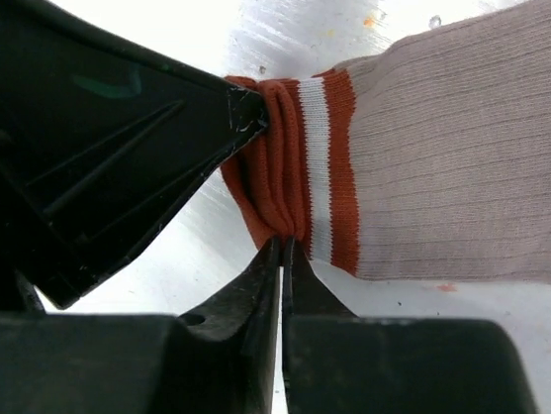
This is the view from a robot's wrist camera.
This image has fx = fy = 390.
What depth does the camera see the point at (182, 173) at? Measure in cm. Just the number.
11.6

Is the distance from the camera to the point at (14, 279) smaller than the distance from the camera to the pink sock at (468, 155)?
yes

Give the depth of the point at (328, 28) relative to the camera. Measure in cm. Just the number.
13.1

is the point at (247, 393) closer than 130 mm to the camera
yes

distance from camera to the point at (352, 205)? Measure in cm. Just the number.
13.7

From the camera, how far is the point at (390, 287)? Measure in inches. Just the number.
5.5

